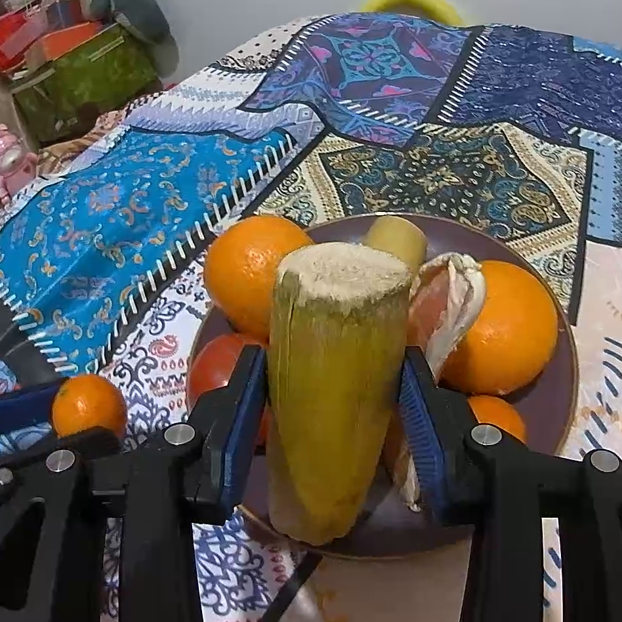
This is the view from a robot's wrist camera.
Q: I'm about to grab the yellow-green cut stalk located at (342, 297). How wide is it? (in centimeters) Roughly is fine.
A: 3 cm.
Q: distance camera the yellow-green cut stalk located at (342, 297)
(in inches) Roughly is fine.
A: 4 in.
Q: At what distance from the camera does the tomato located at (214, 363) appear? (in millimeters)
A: 159 mm.
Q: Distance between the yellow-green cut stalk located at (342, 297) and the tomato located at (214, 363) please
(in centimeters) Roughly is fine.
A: 9 cm.
